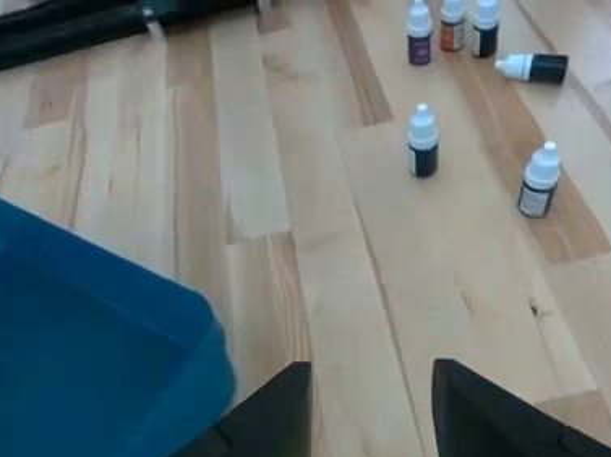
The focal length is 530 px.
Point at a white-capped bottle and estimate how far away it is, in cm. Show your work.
Location: (542, 169)
Edge pixels: (532, 215), (550, 141)
Size in pixels = sqrt((550 - 532)**2 + (215 - 141)**2) = 76 px
Physical size ~ 4.5 cm
Distance = focal length * physical size / size in pixels = 530 * 4.5 / 76 = 31.4 cm
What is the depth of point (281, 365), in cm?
28.8
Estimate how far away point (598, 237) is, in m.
0.30
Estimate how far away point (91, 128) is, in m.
0.44
